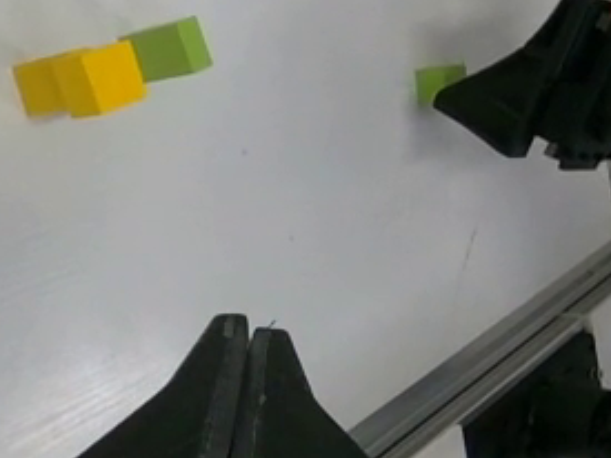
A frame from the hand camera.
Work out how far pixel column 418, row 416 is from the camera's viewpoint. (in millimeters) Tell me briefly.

Depth: 618 mm.

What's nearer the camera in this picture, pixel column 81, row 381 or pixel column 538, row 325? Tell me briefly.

Pixel column 81, row 381, I think.

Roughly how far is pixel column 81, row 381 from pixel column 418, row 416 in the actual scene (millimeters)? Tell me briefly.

I get 275 mm.

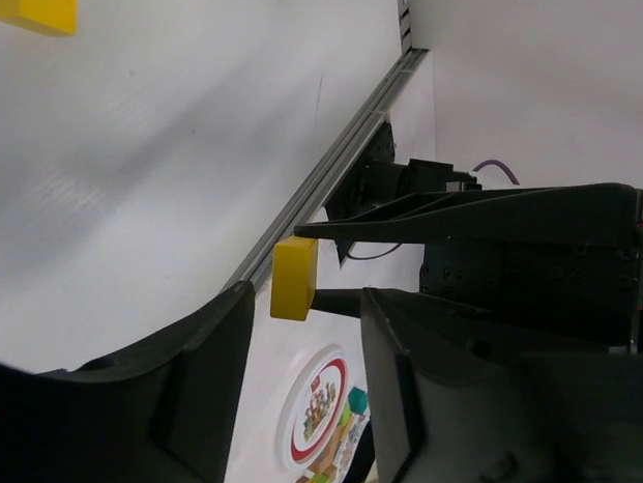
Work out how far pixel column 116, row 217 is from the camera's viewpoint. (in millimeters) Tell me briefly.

Depth: 274 mm.

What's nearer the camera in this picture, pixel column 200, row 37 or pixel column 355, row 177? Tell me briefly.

Pixel column 200, row 37, I think.

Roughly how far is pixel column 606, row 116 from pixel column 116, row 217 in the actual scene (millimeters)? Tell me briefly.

I get 705 mm.

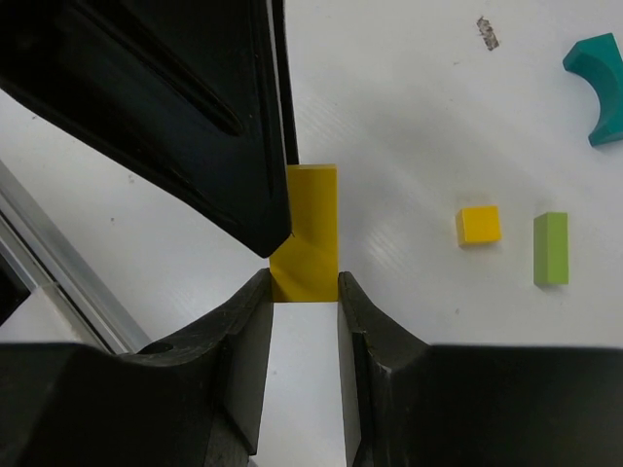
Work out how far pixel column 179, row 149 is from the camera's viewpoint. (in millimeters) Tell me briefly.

Depth: 97 mm.

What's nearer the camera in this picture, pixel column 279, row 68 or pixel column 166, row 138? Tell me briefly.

Pixel column 166, row 138, I think.

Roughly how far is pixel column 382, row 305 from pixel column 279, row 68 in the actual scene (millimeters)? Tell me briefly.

I get 211 mm.

